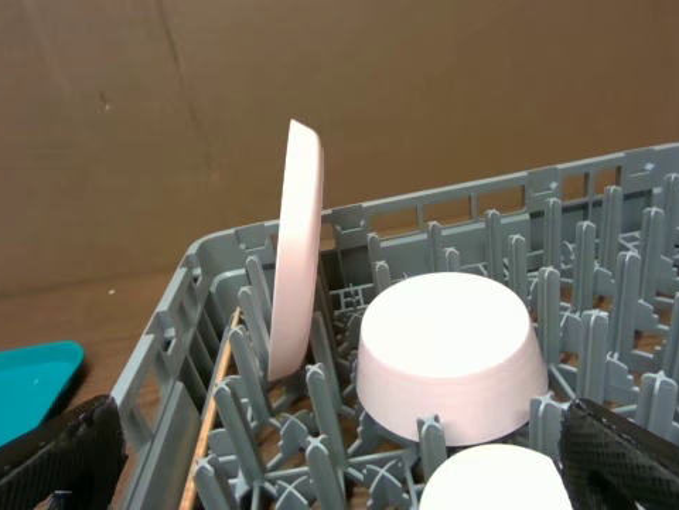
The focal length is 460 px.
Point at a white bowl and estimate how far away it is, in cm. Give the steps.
Pixel: (451, 366)
Edges: (358, 358), (541, 358)
Span in the image = 541 − 358 = 183 px
Real span ≈ 10.3 cm
Distance = focal length × real span ÷ span in the image = 460 × 10.3 ÷ 183 = 25.9 cm
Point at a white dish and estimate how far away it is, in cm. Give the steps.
Pixel: (304, 174)
Edges: (287, 374), (308, 127)
Span in the image = √((308 − 287)² + (374 − 127)²) = 248 px
Real span ≈ 15.4 cm
Distance = focal length × real span ÷ span in the image = 460 × 15.4 ÷ 248 = 28.6 cm
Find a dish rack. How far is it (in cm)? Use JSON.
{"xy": [644, 303], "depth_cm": 34.2}
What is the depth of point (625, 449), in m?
0.073
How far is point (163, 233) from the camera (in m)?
0.628
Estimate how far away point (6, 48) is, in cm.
52.0
